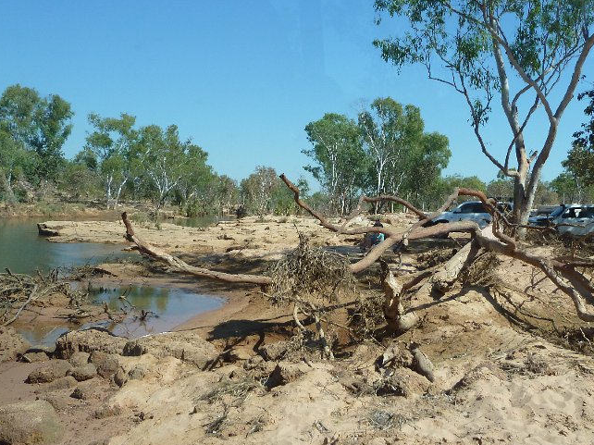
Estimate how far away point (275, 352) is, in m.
6.69
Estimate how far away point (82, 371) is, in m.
6.78
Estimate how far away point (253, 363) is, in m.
6.55
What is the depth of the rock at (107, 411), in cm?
571.1
